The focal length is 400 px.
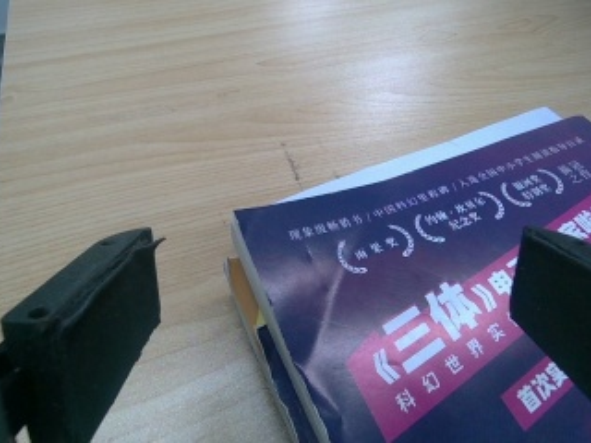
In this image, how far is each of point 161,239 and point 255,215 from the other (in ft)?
0.197

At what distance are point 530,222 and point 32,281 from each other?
0.206 meters

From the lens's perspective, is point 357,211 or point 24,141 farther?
point 24,141

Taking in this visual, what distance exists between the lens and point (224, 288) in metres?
0.170

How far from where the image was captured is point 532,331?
0.090 meters

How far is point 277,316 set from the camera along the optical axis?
0.405 feet

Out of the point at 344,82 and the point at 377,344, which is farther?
the point at 344,82

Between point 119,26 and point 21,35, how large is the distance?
0.067 meters

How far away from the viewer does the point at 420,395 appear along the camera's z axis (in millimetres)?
115

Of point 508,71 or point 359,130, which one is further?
point 508,71

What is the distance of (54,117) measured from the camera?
0.231 m

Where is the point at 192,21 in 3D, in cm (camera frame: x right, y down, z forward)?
(-7.8, -15.2, 30.3)

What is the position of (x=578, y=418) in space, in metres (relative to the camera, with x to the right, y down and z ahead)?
(0.081, 0.056, 0.115)

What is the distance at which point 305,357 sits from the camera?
11.8cm

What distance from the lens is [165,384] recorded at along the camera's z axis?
146 millimetres

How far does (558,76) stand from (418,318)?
0.802ft

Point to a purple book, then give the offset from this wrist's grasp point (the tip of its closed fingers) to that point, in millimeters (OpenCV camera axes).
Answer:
[471, 305], offset (50, 20, 20)

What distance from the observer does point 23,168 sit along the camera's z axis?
0.677 feet
